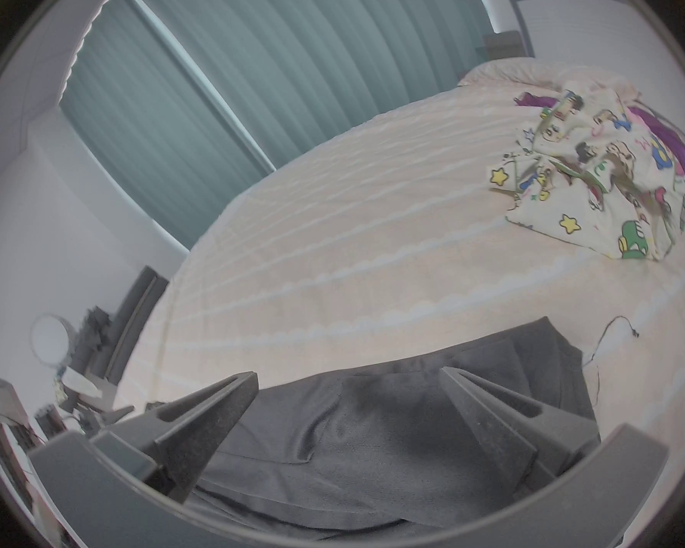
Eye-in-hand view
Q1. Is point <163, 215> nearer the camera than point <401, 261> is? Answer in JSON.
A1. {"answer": false}

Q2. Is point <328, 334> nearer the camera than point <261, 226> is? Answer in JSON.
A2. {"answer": true}

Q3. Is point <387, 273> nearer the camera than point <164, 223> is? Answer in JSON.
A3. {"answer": true}

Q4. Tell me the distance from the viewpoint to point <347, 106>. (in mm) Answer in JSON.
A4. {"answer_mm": 1020}

